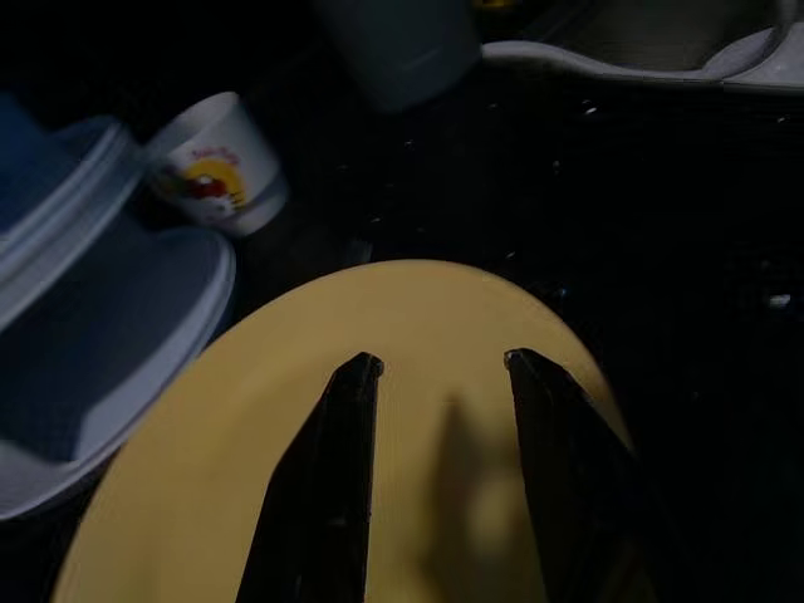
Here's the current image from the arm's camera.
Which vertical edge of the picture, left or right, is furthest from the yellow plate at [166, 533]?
right
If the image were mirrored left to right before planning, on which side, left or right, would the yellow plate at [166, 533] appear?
right
